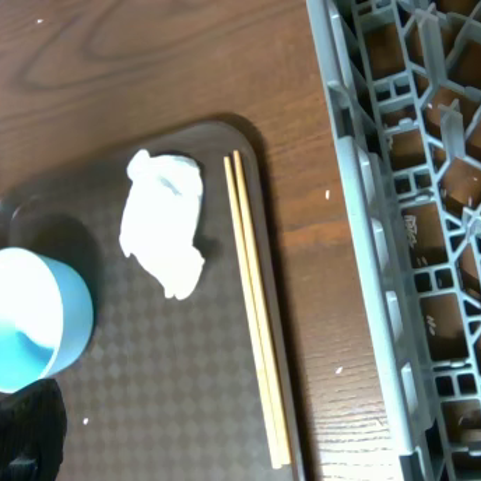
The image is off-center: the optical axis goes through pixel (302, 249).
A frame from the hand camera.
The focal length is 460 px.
Q: What is the 3D position of the light-blue cup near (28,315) relative to the camera, given as x, y, z in centimeters with axes x right, y down, z forward?
A: (-25.8, 6.2, 42.5)
